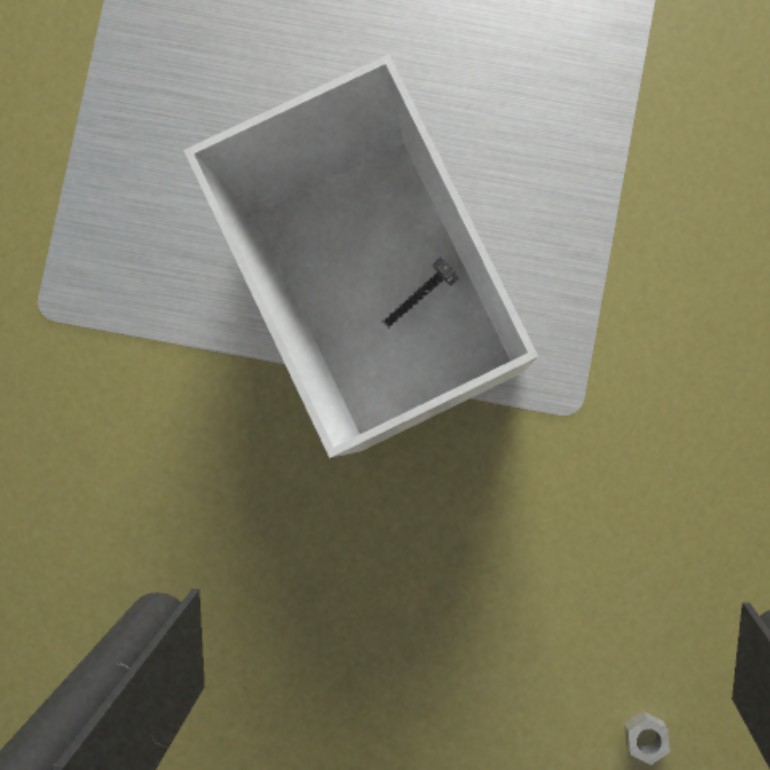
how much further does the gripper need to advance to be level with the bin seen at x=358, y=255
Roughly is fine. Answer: 0.28 m
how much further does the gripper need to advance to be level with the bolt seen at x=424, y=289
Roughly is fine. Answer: 0.26 m
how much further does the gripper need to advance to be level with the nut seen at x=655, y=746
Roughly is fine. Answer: 0.21 m
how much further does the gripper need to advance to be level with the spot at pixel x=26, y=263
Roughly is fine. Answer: 0.28 m
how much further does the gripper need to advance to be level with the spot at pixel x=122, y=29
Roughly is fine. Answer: 0.31 m
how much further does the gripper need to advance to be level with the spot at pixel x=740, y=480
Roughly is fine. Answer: 0.25 m
